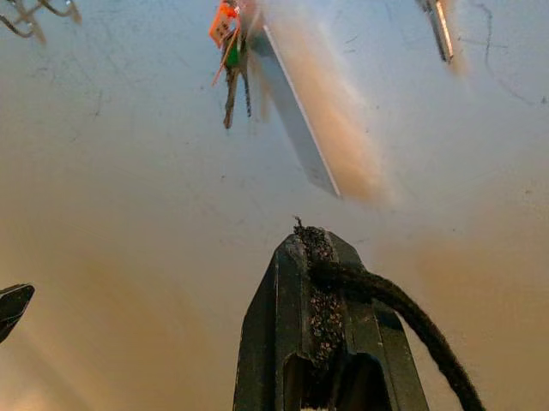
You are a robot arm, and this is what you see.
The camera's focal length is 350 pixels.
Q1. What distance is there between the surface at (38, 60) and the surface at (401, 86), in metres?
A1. 0.282 metres

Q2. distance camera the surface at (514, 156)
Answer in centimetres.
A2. 16.0 centimetres

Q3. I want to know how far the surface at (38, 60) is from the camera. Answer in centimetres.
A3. 27.6 centimetres

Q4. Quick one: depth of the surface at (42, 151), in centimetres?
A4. 33.9 centimetres

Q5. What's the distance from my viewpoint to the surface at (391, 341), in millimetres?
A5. 72 millimetres

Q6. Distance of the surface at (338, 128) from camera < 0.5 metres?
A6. yes

